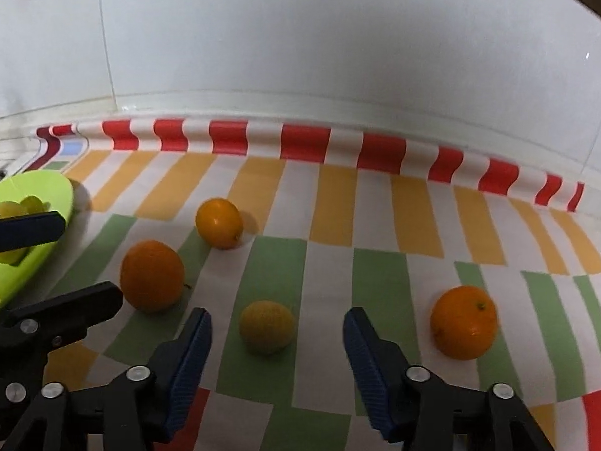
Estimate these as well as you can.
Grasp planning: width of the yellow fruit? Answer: It measures about 1 in.
